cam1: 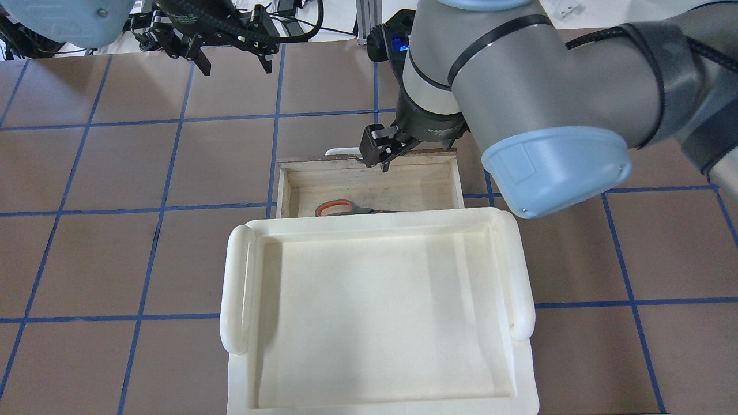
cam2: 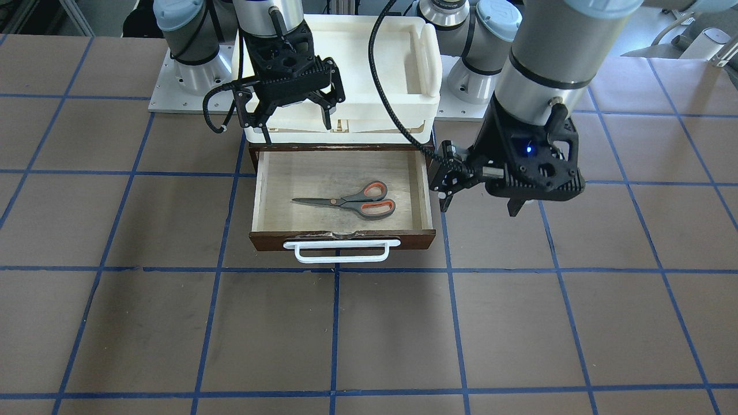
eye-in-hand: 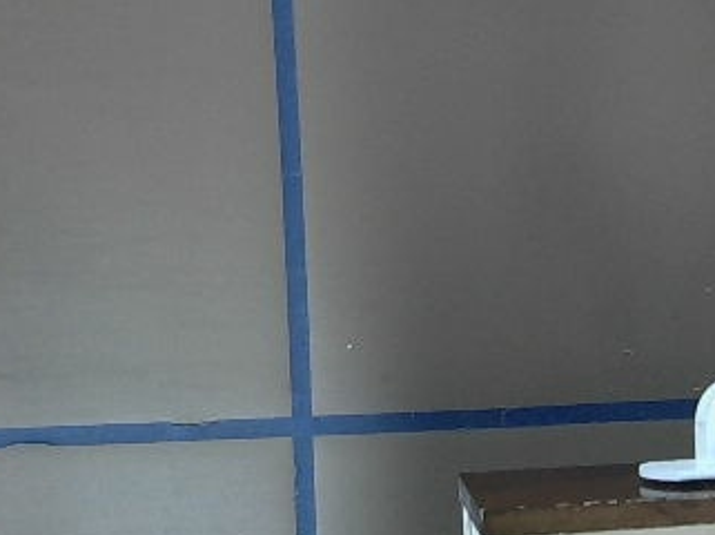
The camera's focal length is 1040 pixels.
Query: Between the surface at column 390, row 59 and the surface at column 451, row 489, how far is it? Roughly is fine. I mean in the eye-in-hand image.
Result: 8 inches
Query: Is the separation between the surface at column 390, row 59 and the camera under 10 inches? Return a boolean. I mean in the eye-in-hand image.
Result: false
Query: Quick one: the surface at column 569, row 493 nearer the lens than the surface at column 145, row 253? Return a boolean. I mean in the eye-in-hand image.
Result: true
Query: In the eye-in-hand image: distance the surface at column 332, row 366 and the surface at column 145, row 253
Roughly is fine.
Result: 4 inches
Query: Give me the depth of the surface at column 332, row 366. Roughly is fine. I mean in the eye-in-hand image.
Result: 20 inches
